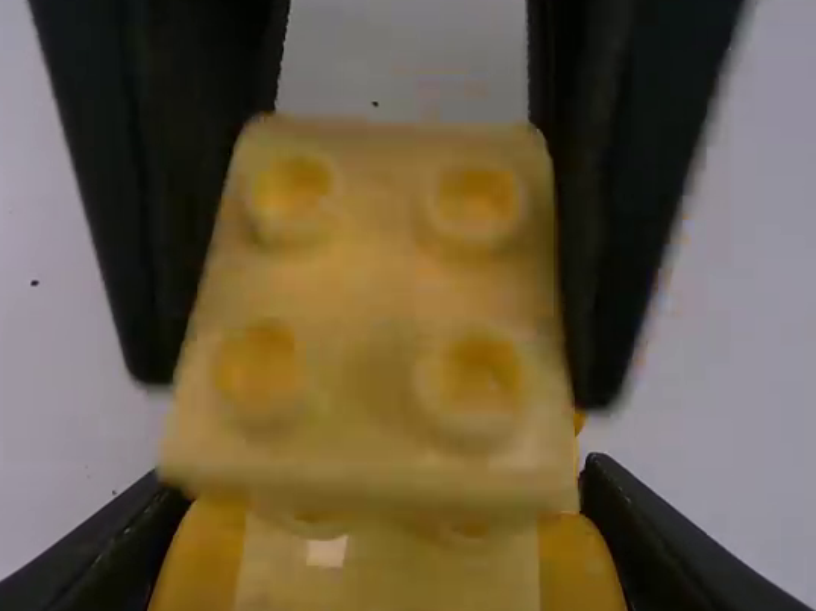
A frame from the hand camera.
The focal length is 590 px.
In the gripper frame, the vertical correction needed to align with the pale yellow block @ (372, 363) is 42 millimeters up.
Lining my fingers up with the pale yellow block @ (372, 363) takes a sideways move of 1 millimeter to the left.
